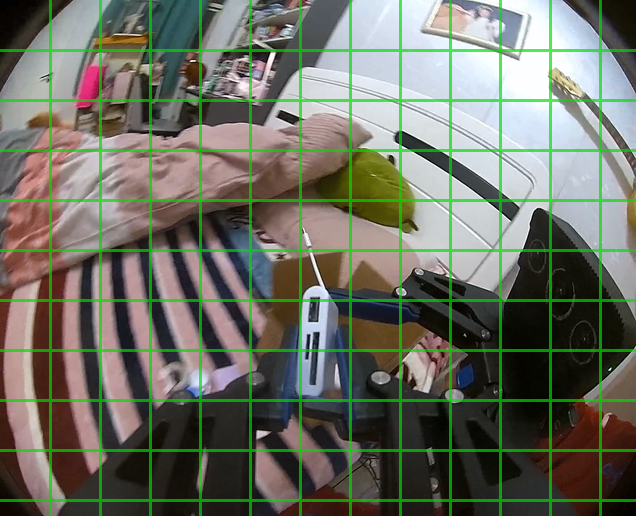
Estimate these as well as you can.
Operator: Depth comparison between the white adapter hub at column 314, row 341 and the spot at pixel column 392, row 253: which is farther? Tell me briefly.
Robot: The more distant is the spot at pixel column 392, row 253.
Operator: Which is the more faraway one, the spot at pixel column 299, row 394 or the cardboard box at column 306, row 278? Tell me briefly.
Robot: My answer is the cardboard box at column 306, row 278.
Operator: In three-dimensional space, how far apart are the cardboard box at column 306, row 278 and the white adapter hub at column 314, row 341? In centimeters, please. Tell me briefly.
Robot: That's roughly 23.9 centimeters.
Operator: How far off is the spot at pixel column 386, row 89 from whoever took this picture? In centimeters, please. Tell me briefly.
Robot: 79.3 centimeters, roughly.
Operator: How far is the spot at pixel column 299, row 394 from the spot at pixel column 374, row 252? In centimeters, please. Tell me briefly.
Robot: roughly 51.7 centimeters
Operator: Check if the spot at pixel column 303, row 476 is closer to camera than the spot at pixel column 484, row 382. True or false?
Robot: false
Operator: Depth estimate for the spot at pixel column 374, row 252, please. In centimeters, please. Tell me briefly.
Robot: 58.0 centimeters.
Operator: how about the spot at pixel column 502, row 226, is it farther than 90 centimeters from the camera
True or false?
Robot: false
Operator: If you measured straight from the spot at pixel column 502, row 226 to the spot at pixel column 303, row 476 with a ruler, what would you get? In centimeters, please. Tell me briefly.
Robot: 80.3 centimeters or so.
